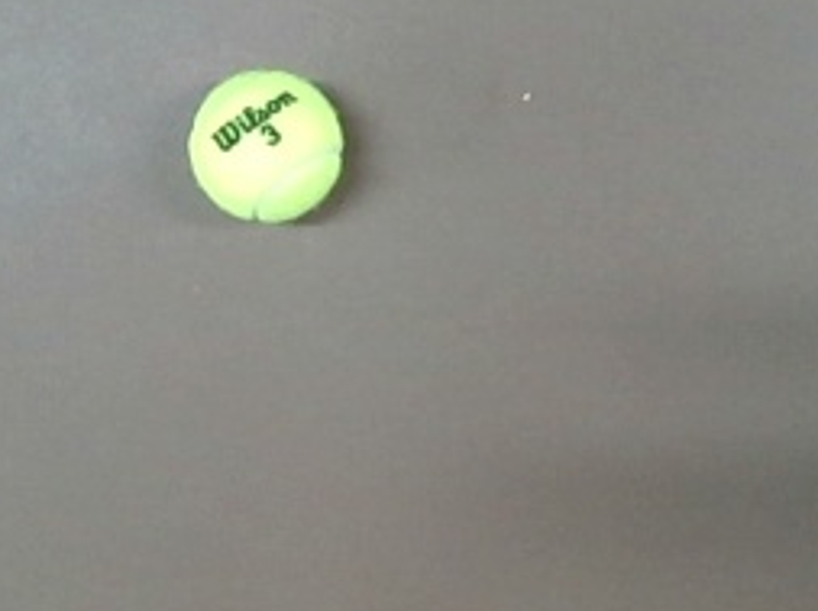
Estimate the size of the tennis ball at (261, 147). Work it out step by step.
Actual size ≈ 6.7 cm
Endpoints: (189, 147), (341, 147)
Size in pixels = 341 - 189 = 152 px
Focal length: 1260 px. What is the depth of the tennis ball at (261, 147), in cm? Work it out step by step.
Depth = focal length * actual size / size in pixels = 1260 * 6.7 / 152 = 55.5 cm
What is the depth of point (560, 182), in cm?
59.9
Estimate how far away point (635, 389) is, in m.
0.607
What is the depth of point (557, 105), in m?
0.596
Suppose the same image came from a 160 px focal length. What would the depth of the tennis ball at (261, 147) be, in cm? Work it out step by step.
Depth = focal length * actual size / size in pixels = 160 * 6.7 / 152 = 7.1 cm
